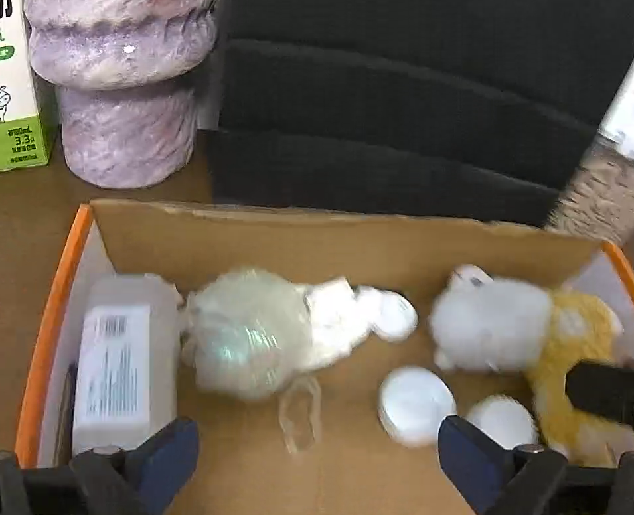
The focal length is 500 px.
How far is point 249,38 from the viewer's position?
27.0 cm

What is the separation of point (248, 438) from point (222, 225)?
0.111m

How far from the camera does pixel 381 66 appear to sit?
0.283 meters

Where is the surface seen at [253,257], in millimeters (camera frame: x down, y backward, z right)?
(0, -275, -35)

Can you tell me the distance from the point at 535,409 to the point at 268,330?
161mm

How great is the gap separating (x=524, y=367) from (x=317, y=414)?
12.3 cm

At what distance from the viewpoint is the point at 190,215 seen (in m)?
0.249

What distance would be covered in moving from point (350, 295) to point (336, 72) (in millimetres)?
135

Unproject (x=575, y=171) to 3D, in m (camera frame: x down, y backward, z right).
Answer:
(-0.067, -0.327, 0.190)

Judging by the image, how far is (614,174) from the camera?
1.096ft

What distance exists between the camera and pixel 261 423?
0.243 metres

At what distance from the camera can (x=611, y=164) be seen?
12.92 inches

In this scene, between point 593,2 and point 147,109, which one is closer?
point 593,2

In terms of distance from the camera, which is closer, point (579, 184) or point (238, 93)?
point (238, 93)

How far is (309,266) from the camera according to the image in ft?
0.923

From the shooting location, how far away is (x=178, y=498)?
20.9cm

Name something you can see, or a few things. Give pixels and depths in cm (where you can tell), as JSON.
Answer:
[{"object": "purple vase", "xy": [119, 12], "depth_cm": 23.9}, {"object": "white bottle", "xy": [119, 370], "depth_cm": 18.4}, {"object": "small clear wrapper", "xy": [301, 423]}, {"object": "white-and-yellow plush toy", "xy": [517, 324], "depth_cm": 26.1}, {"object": "black paper bag", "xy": [424, 25], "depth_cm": 26.2}, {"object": "crumpled plastic bag", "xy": [245, 337], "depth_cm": 21.7}]

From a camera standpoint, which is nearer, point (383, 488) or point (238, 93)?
point (383, 488)
